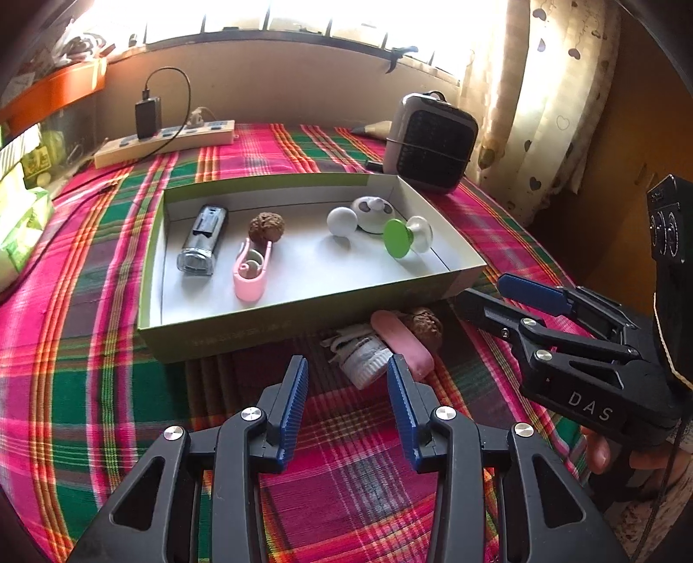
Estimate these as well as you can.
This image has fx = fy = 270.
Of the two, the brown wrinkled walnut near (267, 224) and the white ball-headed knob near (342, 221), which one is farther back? Checking the brown wrinkled walnut near (267, 224) against the white ball-headed knob near (342, 221), the farther from the camera turns out to be the white ball-headed knob.
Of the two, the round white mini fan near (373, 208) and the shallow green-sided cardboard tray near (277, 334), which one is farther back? Checking the round white mini fan near (373, 208) against the shallow green-sided cardboard tray near (277, 334), the farther from the camera turns out to be the round white mini fan.
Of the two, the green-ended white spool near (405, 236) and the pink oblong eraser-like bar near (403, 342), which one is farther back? Checking the green-ended white spool near (405, 236) against the pink oblong eraser-like bar near (403, 342), the farther from the camera turns out to be the green-ended white spool.
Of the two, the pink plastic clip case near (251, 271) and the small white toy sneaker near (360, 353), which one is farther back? Checking the pink plastic clip case near (251, 271) against the small white toy sneaker near (360, 353), the farther from the camera turns out to be the pink plastic clip case.
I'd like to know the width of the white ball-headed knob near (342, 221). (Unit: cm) To grasp the white ball-headed knob near (342, 221), the gripper must open about 2.6 centimeters.
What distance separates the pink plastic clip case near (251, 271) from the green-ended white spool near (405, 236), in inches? Between the pink plastic clip case near (251, 271) and the green-ended white spool near (405, 236), the distance is 4.7 inches.
